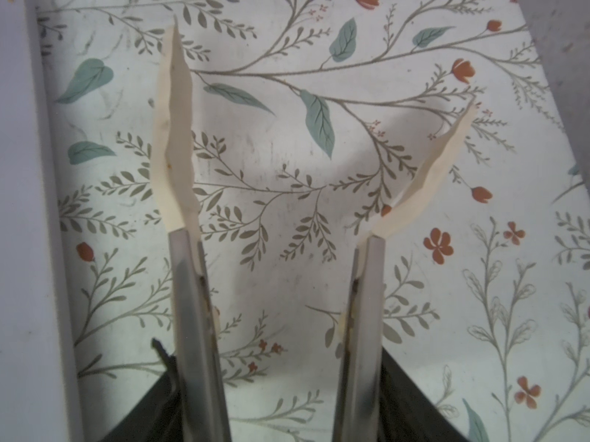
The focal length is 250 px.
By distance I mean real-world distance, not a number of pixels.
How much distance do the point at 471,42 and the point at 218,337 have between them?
0.225 metres

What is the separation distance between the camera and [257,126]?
0.448 feet

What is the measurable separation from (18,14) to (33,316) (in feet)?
0.494

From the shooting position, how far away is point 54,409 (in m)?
0.104

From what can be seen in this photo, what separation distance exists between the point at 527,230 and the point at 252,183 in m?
0.157

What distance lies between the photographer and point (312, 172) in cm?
13.6

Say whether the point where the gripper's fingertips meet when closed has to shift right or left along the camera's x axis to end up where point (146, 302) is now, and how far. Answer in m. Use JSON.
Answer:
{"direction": "left", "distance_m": 0.067}

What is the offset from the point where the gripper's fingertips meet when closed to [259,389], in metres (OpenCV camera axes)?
(-0.012, 0.025, 0.022)

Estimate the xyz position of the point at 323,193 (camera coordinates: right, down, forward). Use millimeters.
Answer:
(15, -14, 135)

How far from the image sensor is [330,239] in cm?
13.2

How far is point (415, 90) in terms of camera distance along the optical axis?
0.498 ft

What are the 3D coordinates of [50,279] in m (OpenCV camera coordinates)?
(-0.111, 0.025, 0.109)

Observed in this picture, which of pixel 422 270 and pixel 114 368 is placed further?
pixel 422 270

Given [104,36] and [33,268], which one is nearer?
[33,268]

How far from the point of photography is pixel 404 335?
5.06 inches

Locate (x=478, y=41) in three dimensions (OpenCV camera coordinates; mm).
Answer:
(119, -109, 163)

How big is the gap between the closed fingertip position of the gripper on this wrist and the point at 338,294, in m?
0.044

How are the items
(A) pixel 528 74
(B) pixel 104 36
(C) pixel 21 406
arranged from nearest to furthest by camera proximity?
(C) pixel 21 406
(B) pixel 104 36
(A) pixel 528 74

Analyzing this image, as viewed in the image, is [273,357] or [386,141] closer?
[273,357]

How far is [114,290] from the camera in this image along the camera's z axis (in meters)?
0.116

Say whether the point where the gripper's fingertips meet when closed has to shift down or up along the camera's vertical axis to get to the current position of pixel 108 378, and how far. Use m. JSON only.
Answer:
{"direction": "down", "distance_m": 0.018}

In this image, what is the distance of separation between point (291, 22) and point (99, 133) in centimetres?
12.6

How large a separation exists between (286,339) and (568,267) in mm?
161

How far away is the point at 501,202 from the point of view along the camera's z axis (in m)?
0.146

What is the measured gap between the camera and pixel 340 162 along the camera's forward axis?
0.456ft

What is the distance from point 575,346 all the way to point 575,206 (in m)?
0.074

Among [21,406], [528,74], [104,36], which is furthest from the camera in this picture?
[528,74]
